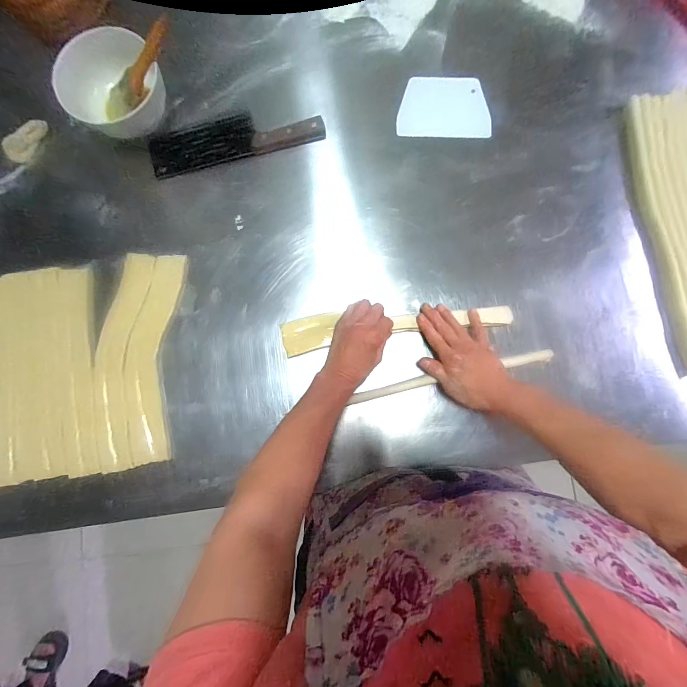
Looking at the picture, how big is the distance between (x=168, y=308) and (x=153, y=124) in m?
0.294

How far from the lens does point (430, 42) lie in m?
0.589

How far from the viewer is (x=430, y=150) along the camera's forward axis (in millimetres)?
539

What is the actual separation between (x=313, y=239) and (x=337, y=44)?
348 mm

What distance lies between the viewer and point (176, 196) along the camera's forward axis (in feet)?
1.885

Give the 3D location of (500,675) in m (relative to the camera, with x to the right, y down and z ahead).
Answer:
(0.071, 0.151, 0.158)

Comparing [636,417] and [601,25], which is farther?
[601,25]

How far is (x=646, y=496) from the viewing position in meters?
0.297

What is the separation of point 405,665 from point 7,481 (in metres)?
0.652

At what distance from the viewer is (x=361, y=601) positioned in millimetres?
201

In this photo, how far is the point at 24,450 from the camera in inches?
21.12

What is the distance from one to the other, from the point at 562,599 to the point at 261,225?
1.831 ft

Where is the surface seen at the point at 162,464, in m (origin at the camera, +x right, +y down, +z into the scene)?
(-0.271, 0.181, 0.516)

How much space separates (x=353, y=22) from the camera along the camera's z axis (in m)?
0.598

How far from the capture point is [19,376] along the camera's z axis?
0.548 metres

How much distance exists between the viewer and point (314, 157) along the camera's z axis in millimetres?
565

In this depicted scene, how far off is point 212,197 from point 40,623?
1.745 meters

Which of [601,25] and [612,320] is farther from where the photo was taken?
[601,25]

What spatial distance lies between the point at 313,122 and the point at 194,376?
1.452 feet

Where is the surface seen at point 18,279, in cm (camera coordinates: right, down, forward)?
(-51.7, -10.2, 55.1)

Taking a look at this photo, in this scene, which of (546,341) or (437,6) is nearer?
(546,341)
